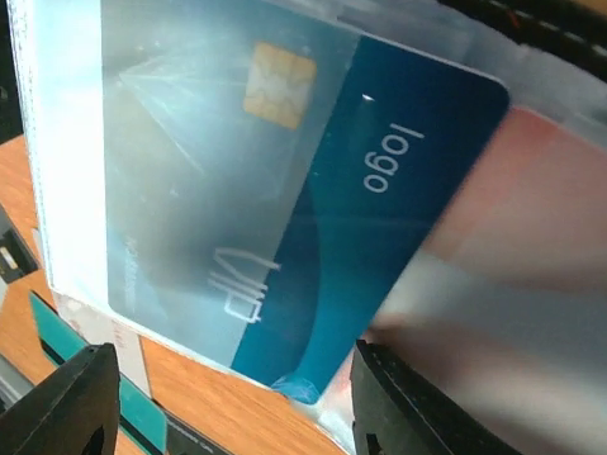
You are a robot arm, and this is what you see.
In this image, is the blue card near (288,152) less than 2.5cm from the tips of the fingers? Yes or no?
no
